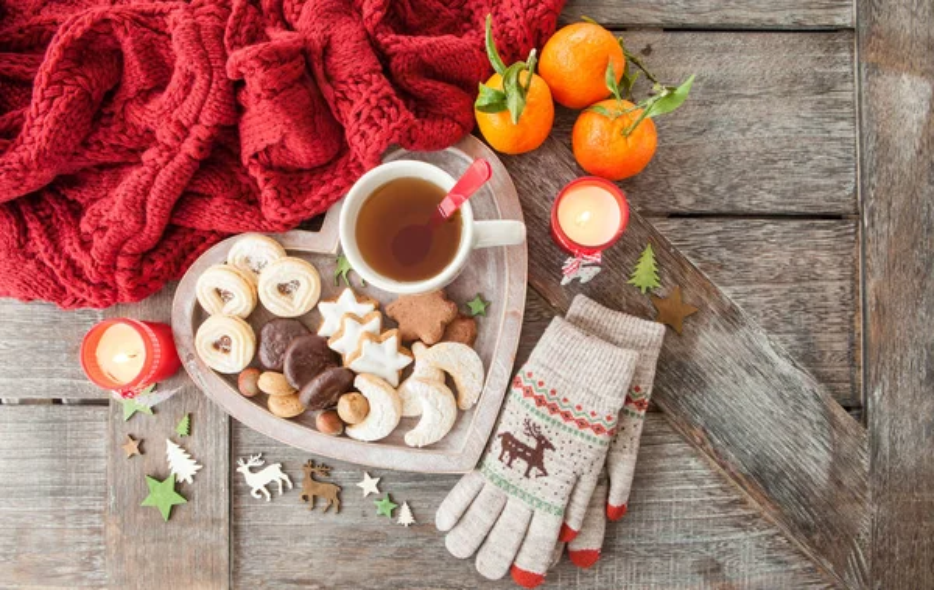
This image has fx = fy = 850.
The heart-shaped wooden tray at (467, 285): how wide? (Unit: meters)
roughly 0.247m

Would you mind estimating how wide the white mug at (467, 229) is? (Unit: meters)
0.086m, roughly.

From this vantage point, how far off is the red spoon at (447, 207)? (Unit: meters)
The depth is 0.555m.

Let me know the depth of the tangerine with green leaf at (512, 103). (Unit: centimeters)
55.5cm from the camera.

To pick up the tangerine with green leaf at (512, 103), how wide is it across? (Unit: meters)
Around 0.053m across.

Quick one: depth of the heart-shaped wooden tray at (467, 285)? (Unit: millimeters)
Looks like 630mm.

